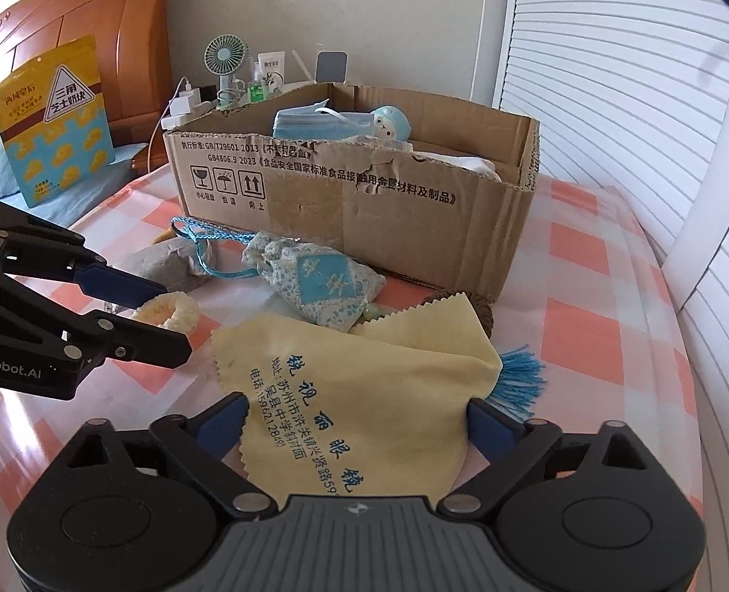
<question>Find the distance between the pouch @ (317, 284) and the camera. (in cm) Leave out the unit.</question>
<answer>18</answer>
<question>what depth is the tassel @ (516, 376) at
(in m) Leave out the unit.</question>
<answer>0.16</answer>
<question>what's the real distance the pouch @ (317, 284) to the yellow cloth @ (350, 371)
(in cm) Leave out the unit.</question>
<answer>6</answer>
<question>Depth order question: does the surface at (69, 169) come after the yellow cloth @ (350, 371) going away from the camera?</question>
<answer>Yes.</answer>
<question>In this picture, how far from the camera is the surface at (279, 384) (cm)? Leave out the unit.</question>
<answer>15</answer>
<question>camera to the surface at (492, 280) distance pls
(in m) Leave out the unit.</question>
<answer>0.18</answer>
